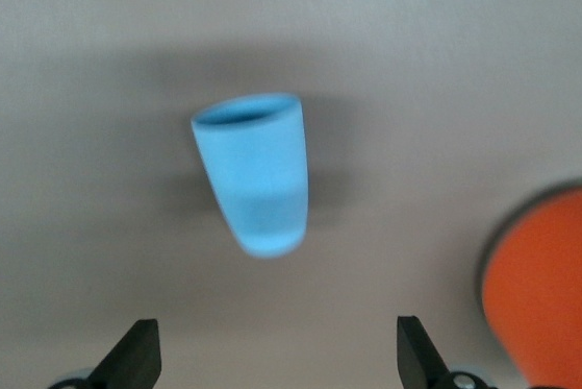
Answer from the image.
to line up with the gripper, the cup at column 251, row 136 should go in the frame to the right.
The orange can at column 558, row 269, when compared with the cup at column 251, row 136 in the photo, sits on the right.
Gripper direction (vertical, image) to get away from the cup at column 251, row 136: down.
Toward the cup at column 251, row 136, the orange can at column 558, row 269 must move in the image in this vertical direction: up.
